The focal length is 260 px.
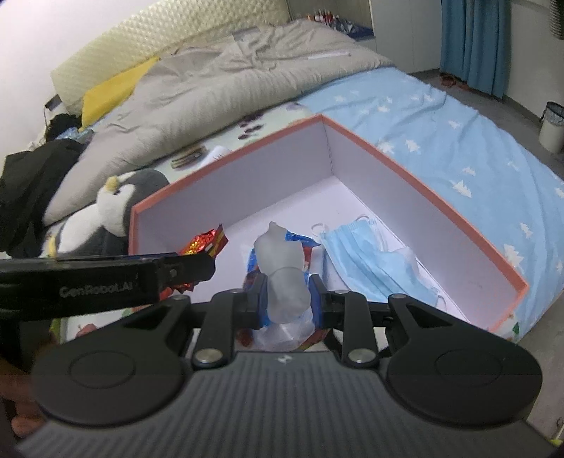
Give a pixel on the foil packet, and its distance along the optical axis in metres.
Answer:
[201, 243], 0.195 metres

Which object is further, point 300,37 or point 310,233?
point 300,37

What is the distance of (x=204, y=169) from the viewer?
34.1 centimetres

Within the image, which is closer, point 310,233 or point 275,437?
point 275,437

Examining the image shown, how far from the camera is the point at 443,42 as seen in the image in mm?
1505

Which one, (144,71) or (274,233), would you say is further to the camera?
(144,71)

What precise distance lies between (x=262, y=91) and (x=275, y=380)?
2.204ft

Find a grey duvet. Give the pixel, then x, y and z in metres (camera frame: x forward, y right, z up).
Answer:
[229, 77], at (0.631, -0.153, 0.381)

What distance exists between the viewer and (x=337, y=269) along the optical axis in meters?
0.313

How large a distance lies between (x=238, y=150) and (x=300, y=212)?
0.431 ft

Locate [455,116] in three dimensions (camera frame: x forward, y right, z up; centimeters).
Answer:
(48.6, 39.5, 23.5)

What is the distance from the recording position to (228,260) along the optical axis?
1.226 ft

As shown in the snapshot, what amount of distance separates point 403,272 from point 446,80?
225.6cm

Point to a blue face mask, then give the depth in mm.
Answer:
(366, 257), 298 mm

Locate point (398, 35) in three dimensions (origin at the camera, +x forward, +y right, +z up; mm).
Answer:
(1430, 819, 1323)

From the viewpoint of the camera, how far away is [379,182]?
305 millimetres

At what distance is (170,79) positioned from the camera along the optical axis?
88.0cm

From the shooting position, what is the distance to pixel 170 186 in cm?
33.2

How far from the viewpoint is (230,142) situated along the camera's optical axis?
58.4 centimetres

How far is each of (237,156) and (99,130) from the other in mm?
936

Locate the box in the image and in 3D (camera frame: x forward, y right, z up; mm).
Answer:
(402,172), at (246, 119, 46)
